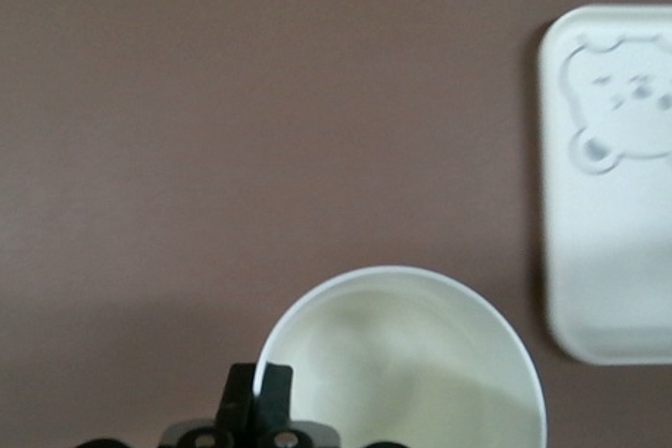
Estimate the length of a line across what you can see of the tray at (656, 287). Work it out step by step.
Physical size ~ 22.6 cm
Edges: (647, 6), (647, 363)
Apparent size = 363 - 6 = 357 px
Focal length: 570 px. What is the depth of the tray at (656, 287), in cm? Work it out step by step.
Depth = focal length * physical size / apparent size = 570 * 22.6 / 357 = 36.1 cm
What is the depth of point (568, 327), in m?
0.35
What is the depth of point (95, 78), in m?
0.36
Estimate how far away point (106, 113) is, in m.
0.36
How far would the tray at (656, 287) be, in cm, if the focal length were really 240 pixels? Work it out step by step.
Depth = focal length * physical size / apparent size = 240 * 22.6 / 357 = 15.2 cm
